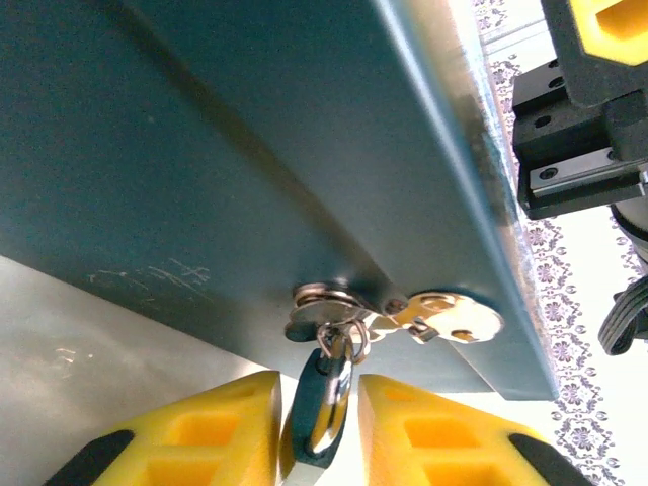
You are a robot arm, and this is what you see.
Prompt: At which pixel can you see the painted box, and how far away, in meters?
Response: (x=203, y=152), 0.042 metres

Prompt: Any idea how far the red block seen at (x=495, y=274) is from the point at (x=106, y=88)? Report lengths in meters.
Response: There isn't a red block in this view.

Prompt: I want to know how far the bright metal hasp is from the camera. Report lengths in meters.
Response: Approximately 0.064 metres

